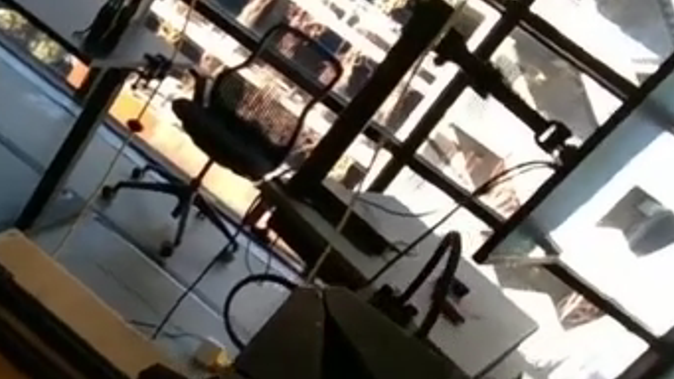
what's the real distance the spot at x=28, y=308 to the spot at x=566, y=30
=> They're about 3.24 metres apart.
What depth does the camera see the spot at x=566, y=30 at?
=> The depth is 3.38 metres.
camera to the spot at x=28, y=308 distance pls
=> That's 0.65 metres.
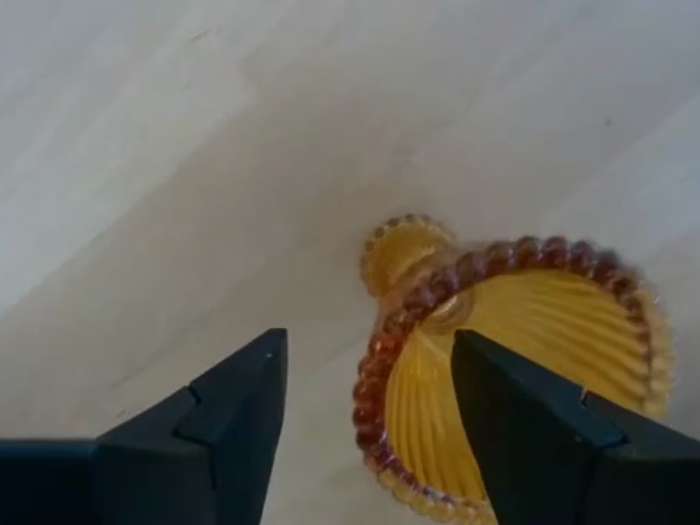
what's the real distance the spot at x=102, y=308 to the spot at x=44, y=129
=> They're about 0.07 metres apart.
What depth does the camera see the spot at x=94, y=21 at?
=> The depth is 0.14 metres.
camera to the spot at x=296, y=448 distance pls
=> That's 0.21 metres.
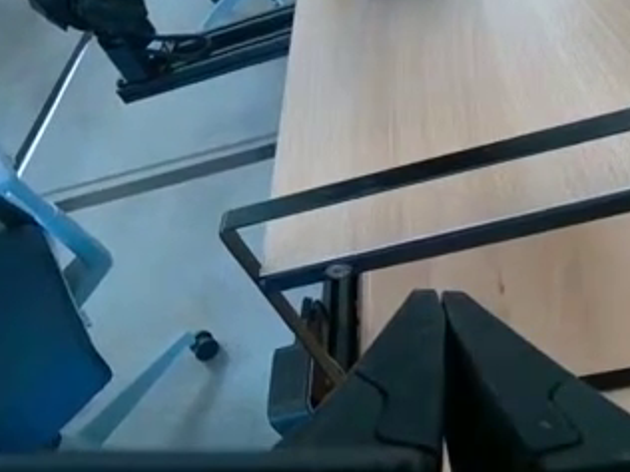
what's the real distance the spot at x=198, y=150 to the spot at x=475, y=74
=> They're about 1.92 metres apart.
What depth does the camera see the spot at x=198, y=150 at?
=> The depth is 2.17 metres.
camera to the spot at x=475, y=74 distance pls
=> That's 0.31 metres.
